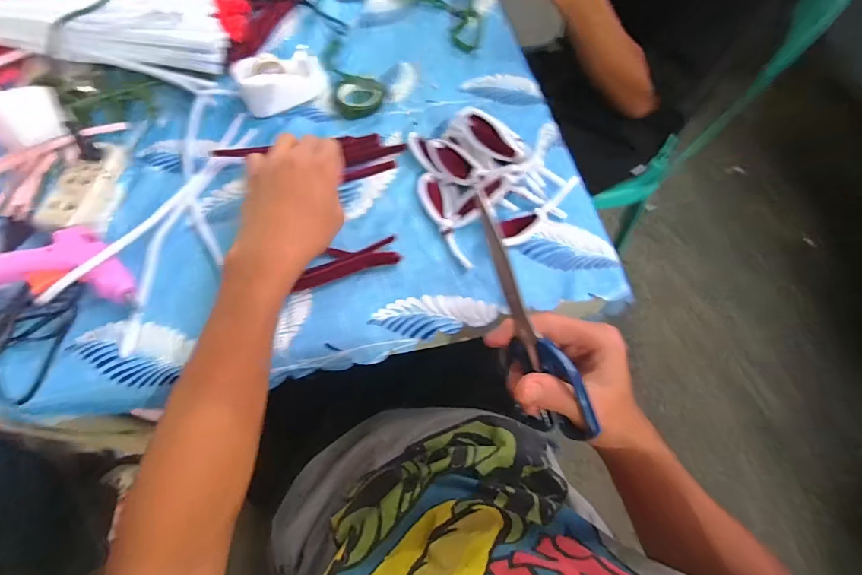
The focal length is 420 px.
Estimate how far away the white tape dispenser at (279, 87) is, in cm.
50.8
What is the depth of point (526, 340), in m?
0.28
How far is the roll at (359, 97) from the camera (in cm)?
51.9
